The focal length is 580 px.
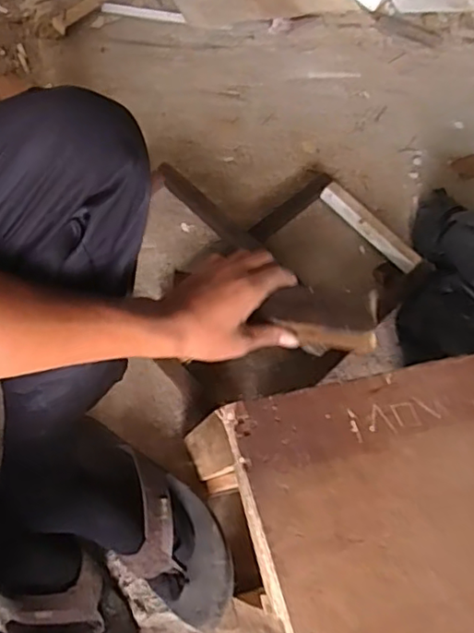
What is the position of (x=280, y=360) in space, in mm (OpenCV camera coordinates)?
(49, 50, 814)

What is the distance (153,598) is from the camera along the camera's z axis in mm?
707

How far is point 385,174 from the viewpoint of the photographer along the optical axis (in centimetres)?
98.9

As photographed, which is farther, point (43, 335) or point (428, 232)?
point (428, 232)

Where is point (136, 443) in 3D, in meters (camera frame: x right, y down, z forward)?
(-0.131, 0.150, 0.730)

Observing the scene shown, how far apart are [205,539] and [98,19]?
81.8cm

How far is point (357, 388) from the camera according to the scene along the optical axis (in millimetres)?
608

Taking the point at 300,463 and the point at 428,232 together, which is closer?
the point at 300,463

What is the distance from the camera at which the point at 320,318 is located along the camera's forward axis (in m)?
0.55

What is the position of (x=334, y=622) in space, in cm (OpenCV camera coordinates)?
(6.8, 23.7, 52.9)

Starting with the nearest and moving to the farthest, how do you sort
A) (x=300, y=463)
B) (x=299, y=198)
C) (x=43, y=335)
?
(x=43, y=335)
(x=300, y=463)
(x=299, y=198)

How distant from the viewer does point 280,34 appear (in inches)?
40.39

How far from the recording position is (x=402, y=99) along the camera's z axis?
105.0 centimetres

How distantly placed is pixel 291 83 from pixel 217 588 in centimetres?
77.9

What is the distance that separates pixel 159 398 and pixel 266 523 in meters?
0.26

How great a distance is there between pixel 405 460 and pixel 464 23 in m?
0.94

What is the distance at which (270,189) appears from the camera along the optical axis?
2.990 ft

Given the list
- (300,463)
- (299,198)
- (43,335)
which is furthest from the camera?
(299,198)

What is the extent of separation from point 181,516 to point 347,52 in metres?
0.84

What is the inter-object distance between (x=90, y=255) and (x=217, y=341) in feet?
0.46

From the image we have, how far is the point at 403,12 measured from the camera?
1128mm

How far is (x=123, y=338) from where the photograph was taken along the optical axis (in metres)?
0.45

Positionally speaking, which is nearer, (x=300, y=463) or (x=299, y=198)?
(x=300, y=463)
